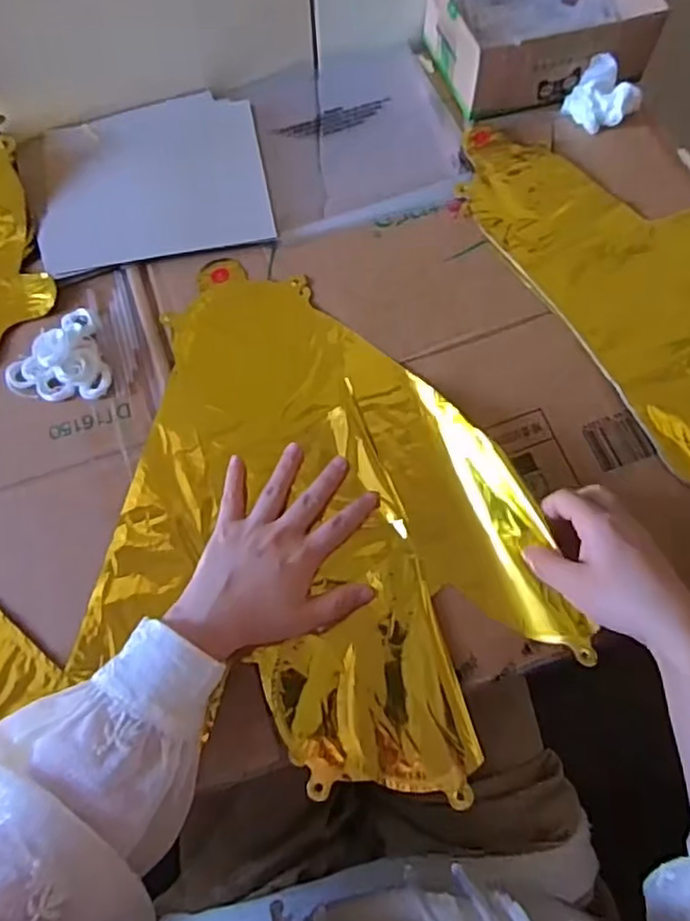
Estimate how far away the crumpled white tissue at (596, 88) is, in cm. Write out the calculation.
Edge pixels: (616, 61), (572, 121)
Real size ≈ 6.8 cm
Size in the image = sqrt((616 - 572)^2 + (121 - 61)^2) = 74 px
Focal length ≈ 660 px
Distance = focal length * real size / size in the image = 660 * 6.8 / 74 = 60.6 cm
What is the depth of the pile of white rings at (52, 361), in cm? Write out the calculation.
Edge pixels: (4, 372), (111, 372)
Real size ≈ 8.4 cm
Size in the image = 111 - 4 = 107 px
Distance = focal length * real size / size in the image = 660 * 8.4 / 107 = 51.8 cm
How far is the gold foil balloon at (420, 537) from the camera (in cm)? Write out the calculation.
Edge pixels: (147, 438), (594, 663)
Real size ≈ 36.6 cm
Size in the image = sqrt((594 - 147)^2 + (663 - 438)^2) = 500 px
Distance = focal length * real size / size in the image = 660 * 36.6 / 500 = 48.3 cm
